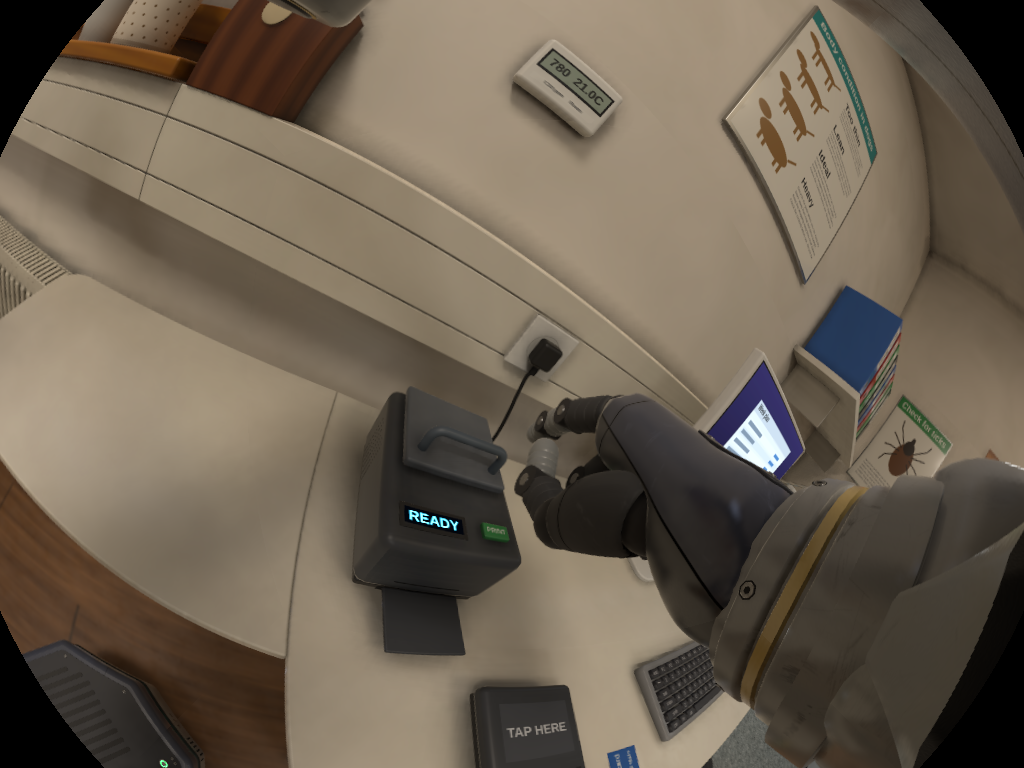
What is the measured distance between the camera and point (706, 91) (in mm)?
357

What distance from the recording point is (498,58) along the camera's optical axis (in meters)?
0.306

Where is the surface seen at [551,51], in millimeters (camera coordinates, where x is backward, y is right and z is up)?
(-290, 52, 441)

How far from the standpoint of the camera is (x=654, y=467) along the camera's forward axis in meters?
0.089

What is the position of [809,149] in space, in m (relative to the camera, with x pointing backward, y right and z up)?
(-0.415, 0.677, 0.534)

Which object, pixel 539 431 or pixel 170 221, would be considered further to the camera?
pixel 170 221

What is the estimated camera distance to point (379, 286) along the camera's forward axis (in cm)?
39.2

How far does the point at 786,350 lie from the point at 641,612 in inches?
32.96

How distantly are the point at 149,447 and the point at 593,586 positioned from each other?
615 mm

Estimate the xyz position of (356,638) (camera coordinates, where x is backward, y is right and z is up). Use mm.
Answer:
(-217, -138, -225)

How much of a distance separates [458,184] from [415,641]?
53.3 centimetres

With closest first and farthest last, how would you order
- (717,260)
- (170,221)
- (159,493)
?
(159,493) → (170,221) → (717,260)

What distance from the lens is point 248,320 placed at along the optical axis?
0.430m

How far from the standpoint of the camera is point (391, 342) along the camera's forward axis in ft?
1.708

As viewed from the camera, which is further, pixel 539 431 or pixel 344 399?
pixel 344 399

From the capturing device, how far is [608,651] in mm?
358

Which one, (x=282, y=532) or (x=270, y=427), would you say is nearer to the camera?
(x=282, y=532)

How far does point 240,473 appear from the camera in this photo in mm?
259

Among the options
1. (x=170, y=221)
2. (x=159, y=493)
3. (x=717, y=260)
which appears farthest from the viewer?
(x=717, y=260)

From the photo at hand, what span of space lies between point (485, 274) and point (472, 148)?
18.5cm

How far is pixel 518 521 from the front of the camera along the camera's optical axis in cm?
49.1

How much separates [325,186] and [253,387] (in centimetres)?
26.5

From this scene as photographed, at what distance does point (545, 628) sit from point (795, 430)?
635 mm
